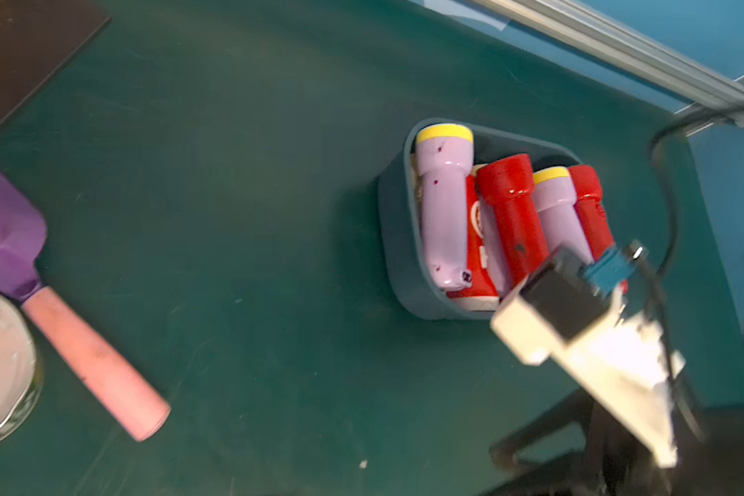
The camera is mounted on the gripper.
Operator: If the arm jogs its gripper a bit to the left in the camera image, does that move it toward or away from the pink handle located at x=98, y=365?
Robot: toward
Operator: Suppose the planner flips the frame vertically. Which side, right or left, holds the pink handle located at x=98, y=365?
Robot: left
